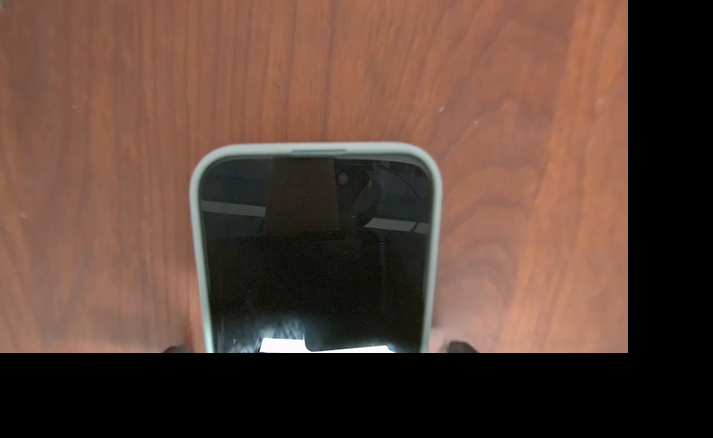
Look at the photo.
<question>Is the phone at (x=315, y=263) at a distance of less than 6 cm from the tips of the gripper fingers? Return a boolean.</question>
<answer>True</answer>
